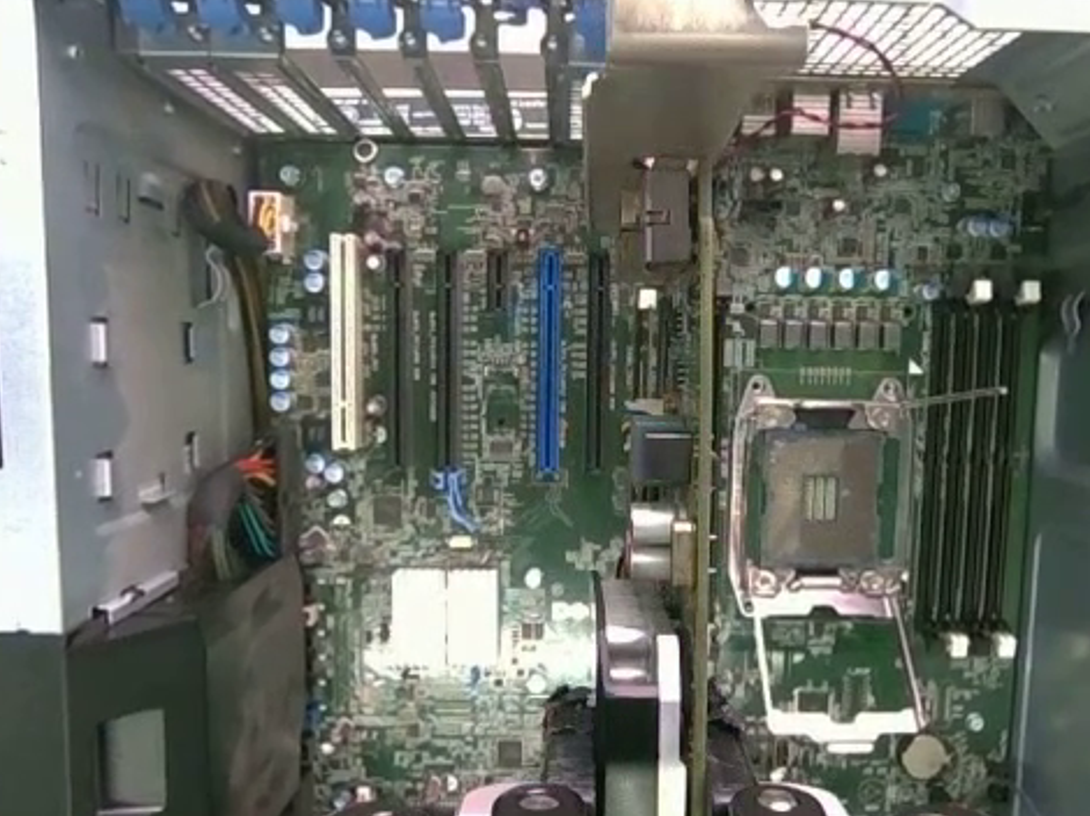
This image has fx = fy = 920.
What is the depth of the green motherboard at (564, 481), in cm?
38.7
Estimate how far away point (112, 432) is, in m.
0.263
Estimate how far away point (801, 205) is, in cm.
37.3
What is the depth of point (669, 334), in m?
0.375
